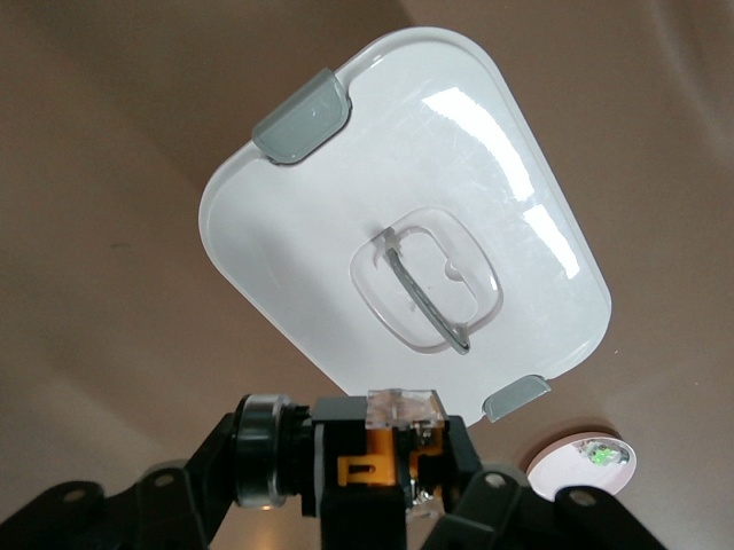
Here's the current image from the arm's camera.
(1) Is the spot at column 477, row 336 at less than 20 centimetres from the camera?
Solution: no
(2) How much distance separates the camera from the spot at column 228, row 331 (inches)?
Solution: roughly 21 inches
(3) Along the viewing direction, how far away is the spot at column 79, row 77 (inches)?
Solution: roughly 15 inches
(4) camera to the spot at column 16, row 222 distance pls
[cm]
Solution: roughly 44 centimetres
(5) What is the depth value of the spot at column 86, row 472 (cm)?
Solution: roughly 61 centimetres
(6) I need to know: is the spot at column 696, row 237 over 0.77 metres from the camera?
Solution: no
